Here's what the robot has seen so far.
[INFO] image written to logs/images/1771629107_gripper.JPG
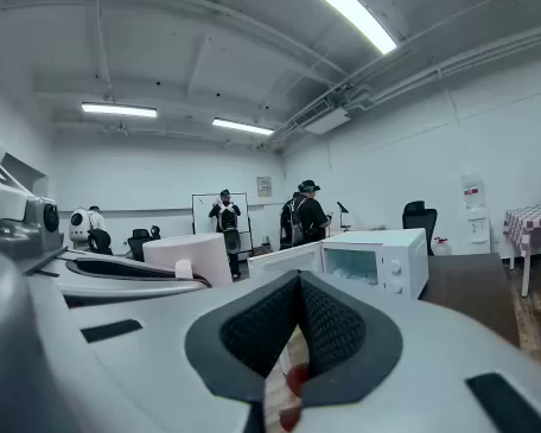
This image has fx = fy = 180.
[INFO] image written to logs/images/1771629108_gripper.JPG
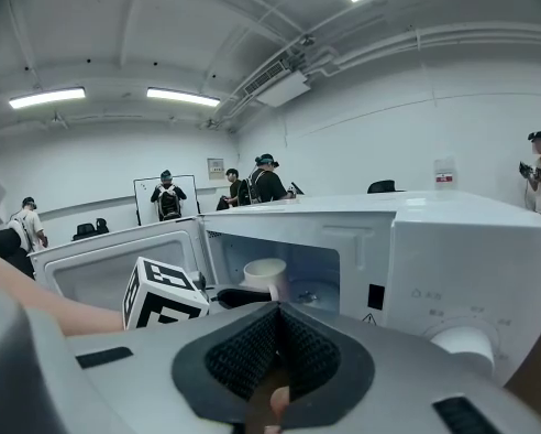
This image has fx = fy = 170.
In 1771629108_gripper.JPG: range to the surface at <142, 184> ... 2.72 metres
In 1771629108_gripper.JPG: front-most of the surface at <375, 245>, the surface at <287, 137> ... The surface at <375, 245>
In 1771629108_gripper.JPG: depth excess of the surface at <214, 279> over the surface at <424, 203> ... 0.25 metres
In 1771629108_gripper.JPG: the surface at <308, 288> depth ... 0.39 metres
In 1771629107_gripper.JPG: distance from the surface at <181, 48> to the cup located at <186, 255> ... 3.08 metres
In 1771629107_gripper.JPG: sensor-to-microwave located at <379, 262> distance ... 0.61 metres
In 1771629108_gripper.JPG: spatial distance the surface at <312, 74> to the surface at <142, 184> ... 3.53 metres
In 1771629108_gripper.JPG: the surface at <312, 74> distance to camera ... 2.19 metres
